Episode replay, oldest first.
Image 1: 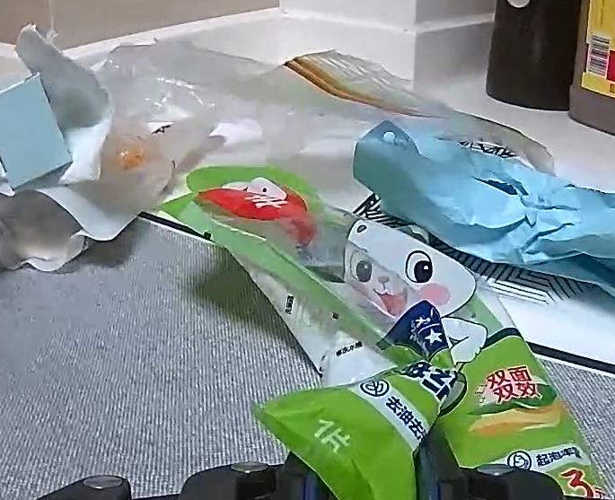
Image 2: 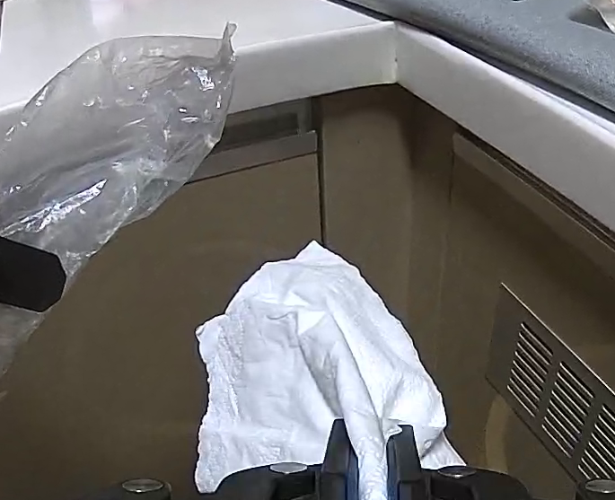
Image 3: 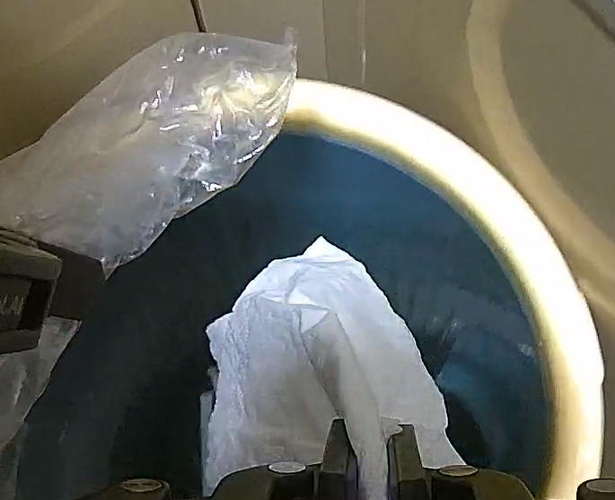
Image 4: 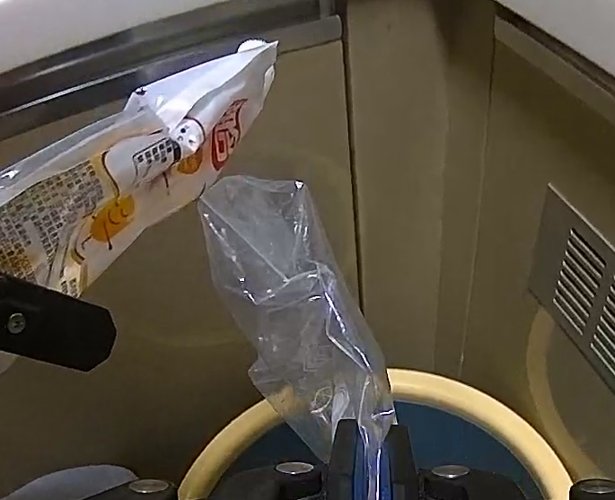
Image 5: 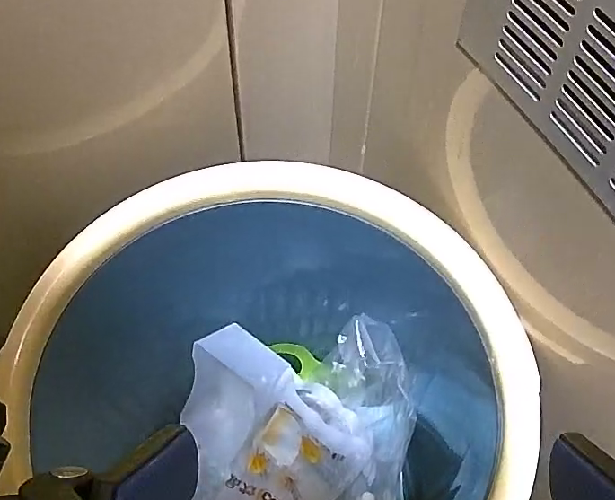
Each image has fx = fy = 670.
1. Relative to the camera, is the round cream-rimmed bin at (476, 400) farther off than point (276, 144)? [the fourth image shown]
Yes
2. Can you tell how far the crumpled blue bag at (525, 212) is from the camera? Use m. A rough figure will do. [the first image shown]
0.22 meters
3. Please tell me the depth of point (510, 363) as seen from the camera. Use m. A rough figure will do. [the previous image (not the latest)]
0.46 meters
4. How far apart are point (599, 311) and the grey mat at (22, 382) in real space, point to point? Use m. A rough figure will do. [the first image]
0.20 meters
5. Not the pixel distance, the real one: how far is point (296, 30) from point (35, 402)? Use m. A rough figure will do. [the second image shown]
0.30 meters
